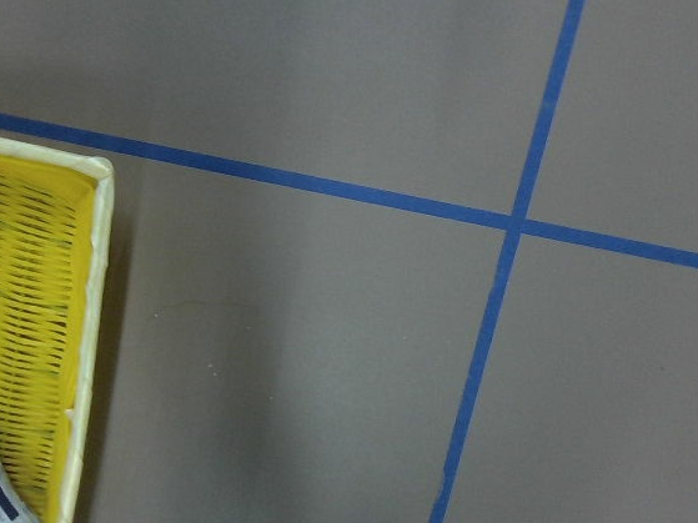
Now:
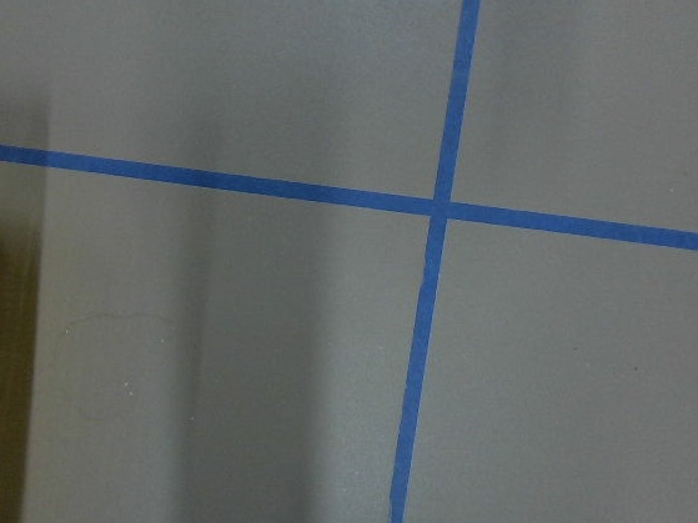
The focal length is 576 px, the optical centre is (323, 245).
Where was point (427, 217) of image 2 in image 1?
[503, 231]
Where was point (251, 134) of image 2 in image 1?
[349, 142]
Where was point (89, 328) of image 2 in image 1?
[179, 314]
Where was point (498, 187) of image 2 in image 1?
[569, 210]
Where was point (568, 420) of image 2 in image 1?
[602, 411]
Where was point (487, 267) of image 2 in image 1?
[550, 279]
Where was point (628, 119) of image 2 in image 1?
[687, 158]
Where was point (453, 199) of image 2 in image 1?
[529, 216]
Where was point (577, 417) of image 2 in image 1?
[609, 409]
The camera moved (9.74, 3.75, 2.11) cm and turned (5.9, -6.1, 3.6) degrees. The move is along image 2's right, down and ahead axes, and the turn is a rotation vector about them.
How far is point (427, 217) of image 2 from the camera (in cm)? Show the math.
Same point in image 1: (503, 231)
Lens distortion: small
With the camera's turn undone = (503, 231) rotated by (-5.9, 6.1, -3.6) degrees = (574, 277)
Shift in x = 574 - 427 = 147 px
Pixels from centre = 574 - 323 = 251 px
Depth = (focal length · move right - pixels from centre · move ahead) / shift = (576 · 9.74 - 251 · 2.11) / 147 = (5610.24 - 529.61) / 147 = 5080.63 / 147 = 34.6 cm
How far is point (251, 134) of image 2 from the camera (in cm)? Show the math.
Same point in image 1: (349, 142)
Lens distortion: small
With the camera's turn undone = (349, 142) rotated by (-5.9, 6.1, -3.6) degrees = (406, 198)
Shift in x = 406 - 251 = 155 px
Pixels from centre = 406 - 323 = 83 px
Depth = (focal length · move right - pixels from centre · move ahead) / shift = (576 · 9.74 - 83 · 2.11) / 155 = (5610.24 - 175.13) / 155 = 5435.11 / 155 = 35.1 cm
